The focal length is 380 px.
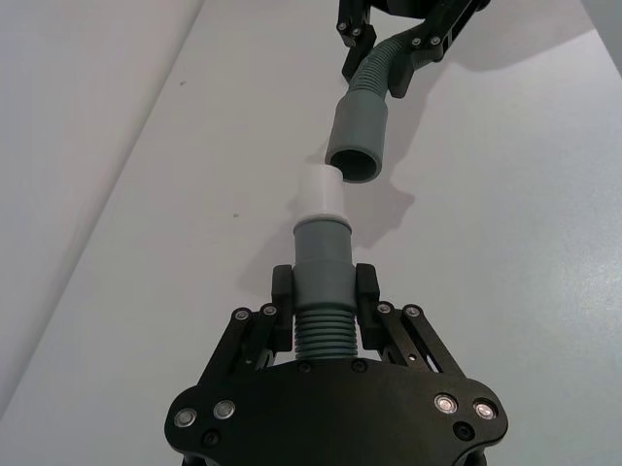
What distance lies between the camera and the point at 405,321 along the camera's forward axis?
5.34 inches

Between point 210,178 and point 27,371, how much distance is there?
22.5cm

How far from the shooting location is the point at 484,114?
15.53 inches

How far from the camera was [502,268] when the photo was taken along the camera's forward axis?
273 millimetres

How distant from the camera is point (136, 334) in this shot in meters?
0.286

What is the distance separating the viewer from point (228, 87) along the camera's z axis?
52.9cm

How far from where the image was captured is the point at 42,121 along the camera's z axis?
0.401 m

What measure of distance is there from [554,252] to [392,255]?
0.116 meters

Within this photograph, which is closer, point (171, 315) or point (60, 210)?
point (171, 315)

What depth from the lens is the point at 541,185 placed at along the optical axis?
0.319 metres

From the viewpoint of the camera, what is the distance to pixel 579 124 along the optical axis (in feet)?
1.186

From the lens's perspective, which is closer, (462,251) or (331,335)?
(331,335)

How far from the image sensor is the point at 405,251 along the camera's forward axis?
295 mm

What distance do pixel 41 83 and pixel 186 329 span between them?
32.9 centimetres

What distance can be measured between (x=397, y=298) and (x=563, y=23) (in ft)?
1.567

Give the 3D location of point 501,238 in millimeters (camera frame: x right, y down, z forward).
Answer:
(147, 3, 291)

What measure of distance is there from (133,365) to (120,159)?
298 millimetres

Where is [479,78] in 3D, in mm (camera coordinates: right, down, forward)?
(196, -181, 439)

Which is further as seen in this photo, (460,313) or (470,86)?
(470,86)

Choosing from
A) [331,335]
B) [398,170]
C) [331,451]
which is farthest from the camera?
[398,170]

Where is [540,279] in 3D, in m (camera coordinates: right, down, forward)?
(0.160, 0.031, 0.263)

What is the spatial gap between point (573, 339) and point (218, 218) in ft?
0.938

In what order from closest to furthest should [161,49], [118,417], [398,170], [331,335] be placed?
[331,335] → [118,417] → [398,170] → [161,49]
